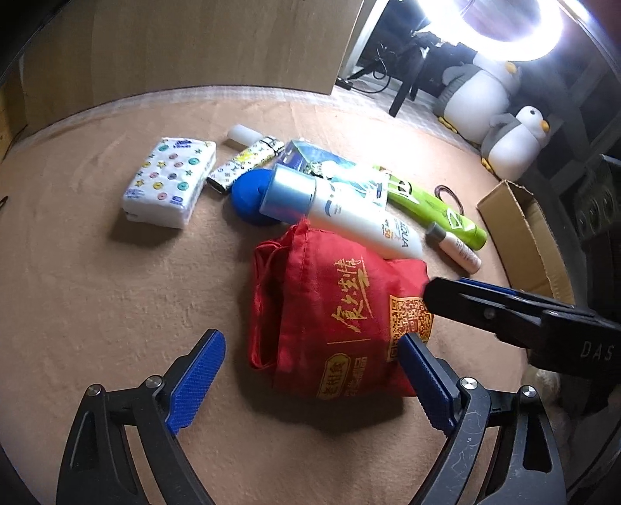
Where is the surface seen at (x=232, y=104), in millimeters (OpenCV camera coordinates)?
(-106, -219, 263)

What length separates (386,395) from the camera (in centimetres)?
16.4

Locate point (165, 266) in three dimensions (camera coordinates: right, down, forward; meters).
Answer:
(-0.110, 0.002, 0.159)

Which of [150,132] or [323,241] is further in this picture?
[150,132]

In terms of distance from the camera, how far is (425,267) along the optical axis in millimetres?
181

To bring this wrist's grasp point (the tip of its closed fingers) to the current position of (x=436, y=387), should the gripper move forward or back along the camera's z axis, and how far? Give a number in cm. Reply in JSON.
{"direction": "back", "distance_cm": 5.7}

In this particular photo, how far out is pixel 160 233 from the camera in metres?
0.167

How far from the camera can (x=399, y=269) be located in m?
0.167

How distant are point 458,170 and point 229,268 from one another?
1.394ft

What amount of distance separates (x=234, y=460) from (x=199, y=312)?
0.360 ft

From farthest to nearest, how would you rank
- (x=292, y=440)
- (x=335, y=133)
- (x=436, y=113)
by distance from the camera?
(x=436, y=113) > (x=335, y=133) > (x=292, y=440)

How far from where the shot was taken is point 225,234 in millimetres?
184

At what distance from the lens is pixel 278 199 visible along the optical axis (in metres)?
0.162

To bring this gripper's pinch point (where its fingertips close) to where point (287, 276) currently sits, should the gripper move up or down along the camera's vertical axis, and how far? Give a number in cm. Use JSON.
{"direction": "up", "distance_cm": 2.8}

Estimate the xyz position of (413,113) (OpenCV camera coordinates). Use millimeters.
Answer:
(236, -345, 433)

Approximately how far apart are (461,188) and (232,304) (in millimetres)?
389

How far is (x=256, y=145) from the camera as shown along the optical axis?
0.223 metres

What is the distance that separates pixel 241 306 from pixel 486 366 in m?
0.270

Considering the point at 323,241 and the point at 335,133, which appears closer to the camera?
the point at 323,241

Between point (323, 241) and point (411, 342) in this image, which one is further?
point (323, 241)

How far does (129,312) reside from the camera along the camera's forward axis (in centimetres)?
13.6

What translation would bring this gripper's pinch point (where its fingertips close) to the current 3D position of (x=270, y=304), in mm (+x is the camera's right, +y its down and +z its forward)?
(-24, -10, 13)

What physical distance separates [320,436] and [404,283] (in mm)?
125

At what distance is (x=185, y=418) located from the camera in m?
0.066

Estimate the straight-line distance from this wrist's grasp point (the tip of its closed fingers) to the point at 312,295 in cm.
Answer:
1.8

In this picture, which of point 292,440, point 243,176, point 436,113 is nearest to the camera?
point 292,440

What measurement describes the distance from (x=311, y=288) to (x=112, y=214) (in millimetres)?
191
